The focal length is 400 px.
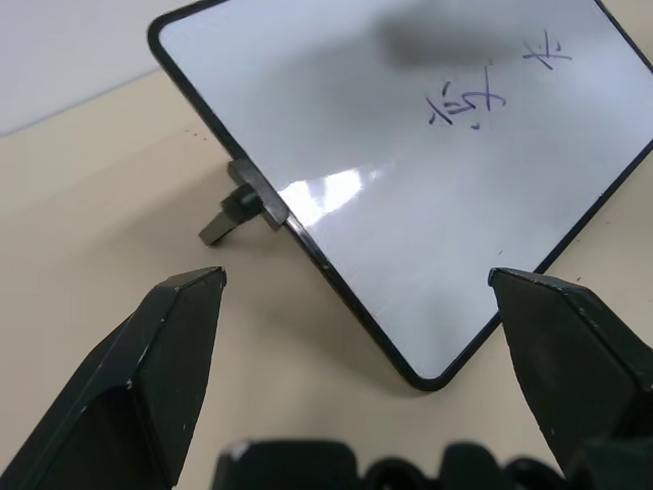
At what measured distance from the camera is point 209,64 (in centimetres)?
16.1

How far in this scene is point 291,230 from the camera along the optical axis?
162 millimetres

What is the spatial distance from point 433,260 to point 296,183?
2.67 inches

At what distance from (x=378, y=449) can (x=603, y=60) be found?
262 millimetres

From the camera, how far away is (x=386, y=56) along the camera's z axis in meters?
0.191

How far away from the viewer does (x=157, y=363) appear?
65 millimetres

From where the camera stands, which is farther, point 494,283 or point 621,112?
point 621,112

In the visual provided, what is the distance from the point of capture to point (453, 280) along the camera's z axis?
176 millimetres

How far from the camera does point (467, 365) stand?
0.578 ft

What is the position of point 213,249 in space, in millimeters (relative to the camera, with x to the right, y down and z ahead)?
(-68, 2, 243)

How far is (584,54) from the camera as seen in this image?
0.787 feet

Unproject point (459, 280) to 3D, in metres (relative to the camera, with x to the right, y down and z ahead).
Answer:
(0.059, 0.015, 0.177)

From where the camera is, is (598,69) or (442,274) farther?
(598,69)

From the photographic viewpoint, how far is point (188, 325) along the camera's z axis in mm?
77

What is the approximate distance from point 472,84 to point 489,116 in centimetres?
1.9

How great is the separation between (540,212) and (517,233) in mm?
20

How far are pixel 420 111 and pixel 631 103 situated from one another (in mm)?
154

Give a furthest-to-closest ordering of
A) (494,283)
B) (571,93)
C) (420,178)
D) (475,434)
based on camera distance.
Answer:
(571,93) > (420,178) > (475,434) > (494,283)

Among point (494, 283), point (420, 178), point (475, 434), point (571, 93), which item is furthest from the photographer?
point (571, 93)

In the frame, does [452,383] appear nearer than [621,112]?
Yes

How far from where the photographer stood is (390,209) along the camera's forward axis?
0.175 metres

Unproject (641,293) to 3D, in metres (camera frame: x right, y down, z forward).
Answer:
(0.151, 0.023, 0.190)

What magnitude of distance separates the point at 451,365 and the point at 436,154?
96mm
